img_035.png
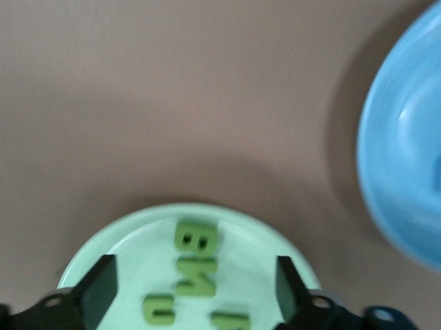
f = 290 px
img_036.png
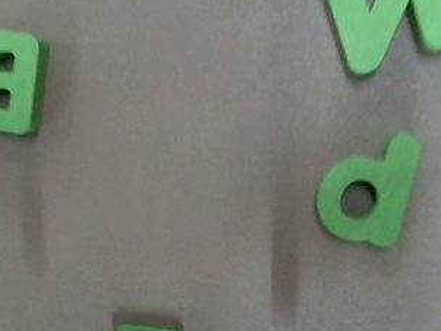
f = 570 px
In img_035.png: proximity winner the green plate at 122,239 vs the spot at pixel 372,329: spot at pixel 372,329
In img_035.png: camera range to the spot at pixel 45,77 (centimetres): 20
